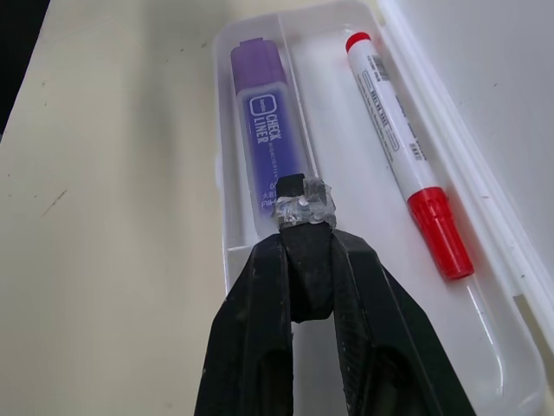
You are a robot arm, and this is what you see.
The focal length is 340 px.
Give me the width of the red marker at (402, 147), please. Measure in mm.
14 mm
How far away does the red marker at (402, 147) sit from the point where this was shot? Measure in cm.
14.6 cm
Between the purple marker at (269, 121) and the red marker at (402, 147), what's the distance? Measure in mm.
58 mm
